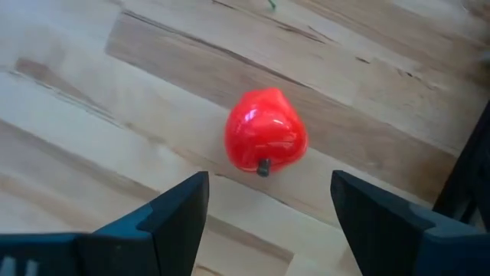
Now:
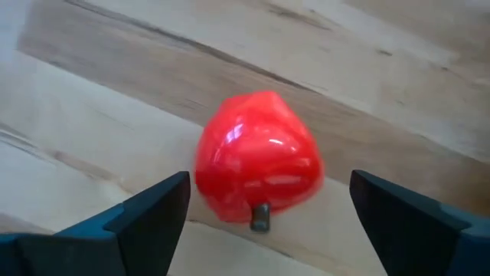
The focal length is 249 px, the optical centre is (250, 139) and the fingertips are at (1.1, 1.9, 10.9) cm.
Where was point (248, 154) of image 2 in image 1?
[258, 128]
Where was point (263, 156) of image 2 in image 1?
[268, 130]
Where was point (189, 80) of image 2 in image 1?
[221, 77]
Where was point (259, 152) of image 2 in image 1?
[265, 127]
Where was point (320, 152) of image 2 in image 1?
[309, 131]
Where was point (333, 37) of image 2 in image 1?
[325, 49]
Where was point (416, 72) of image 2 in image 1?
[386, 76]
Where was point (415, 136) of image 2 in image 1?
[383, 124]
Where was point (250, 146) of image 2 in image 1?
[260, 123]
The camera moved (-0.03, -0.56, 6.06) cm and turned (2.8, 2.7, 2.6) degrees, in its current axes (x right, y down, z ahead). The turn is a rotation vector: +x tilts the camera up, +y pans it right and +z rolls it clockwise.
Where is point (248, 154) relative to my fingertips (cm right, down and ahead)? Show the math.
In image 1: (258, 128)
Lens distortion: small
Corrected for the turn = (258, 128) rotated by (-2.8, -2.7, -2.6) degrees = (246, 140)
Disparity in y = 140 - 154 = -14 px
Pixels from centre = 140 - 139 = 1 px
Depth = (focal length × move down - pixels from centre × move ahead) / disparity = (249 × (-0.56) - 1 × 6.06) / (-14) = (-139.44 - 6.06) / (-14) = -145.5 / (-14) = 10.4 cm
Right of the camera = (x - centre x) × depth / focal length = (248 - 250) × 10.4 / 249 = -0.1 cm
Down from the camera = (y - centre y) × depth / focal length = (154 - 139) × 10.4 / 249 = 0.6 cm
Offset = (right, down, depth) - fingertips = (-0.1, 0.6, 10.4) - (1.1, 1.9, 10.9) = (-1.2, -1.3, -0.5) cm
Between the fingers? maybe
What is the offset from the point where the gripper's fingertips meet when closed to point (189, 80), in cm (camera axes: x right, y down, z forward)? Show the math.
In image 1: (221, 77)
Lens distortion: small
Corrected for the turn = (221, 77) rotated by (-2.8, -2.7, -2.6) degrees = (207, 91)
Disparity in x = 207 - 189 = 18 px
Pixels from centre = 207 - 250 = -43 px
Depth = (focal length × move right - pixels from centre × move ahead) / disparity = (249 × (-0.03) - (-43) × 6.06) / 18 = (-7.47 - (-260.58)) / 18 = 253.11 / 18 = 14.1 cm
Right of the camera = (x - centre x) × depth / focal length = (189 - 250) × 14.1 / 249 = -3.5 cm
Down from the camera = (y - centre y) × depth / focal length = (80 - 139) × 14.1 / 249 = -3.3 cm
Offset = (right, down, depth) - fingertips = (-3.5, -3.3, 14.1) - (1.1, 1.9, 10.9) = (-4.6, -5.2, 3.2) cm
Between the fingers? no
